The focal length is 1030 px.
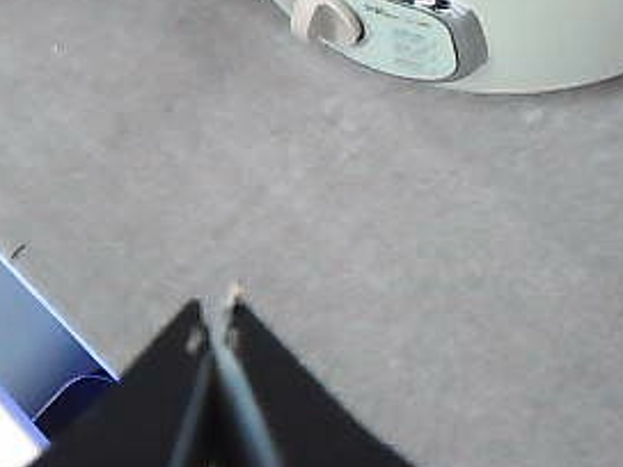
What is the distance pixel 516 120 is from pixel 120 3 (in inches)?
8.13

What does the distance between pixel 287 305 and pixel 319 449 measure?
0.374m

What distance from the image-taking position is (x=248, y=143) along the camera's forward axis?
489mm

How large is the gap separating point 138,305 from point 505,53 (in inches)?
7.91

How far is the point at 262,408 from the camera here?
10.1 centimetres

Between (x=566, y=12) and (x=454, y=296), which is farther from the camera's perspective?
(x=454, y=296)

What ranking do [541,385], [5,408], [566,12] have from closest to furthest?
[566,12] < [541,385] < [5,408]

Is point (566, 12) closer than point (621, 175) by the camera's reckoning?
Yes

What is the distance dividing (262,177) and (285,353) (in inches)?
14.63

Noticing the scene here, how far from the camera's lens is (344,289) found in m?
0.466

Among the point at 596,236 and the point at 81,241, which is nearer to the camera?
the point at 596,236

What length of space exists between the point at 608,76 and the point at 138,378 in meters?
0.369

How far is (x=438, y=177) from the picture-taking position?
0.470 m

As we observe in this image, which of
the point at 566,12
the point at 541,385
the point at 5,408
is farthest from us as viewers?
the point at 5,408

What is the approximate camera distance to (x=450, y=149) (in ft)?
1.549

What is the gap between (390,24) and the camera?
1.277ft

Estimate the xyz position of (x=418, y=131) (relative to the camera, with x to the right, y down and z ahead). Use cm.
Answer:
(4.9, -4.7, 47.7)

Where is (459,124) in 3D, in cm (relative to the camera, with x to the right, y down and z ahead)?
(6.7, -5.0, 47.4)

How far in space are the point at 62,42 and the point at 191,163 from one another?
10.0 cm

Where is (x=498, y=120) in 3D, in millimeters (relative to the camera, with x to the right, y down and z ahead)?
(84, -51, 472)

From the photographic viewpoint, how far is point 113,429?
9.5 cm

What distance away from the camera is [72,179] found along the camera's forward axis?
1.635ft

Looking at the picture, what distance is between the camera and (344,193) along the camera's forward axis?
476mm
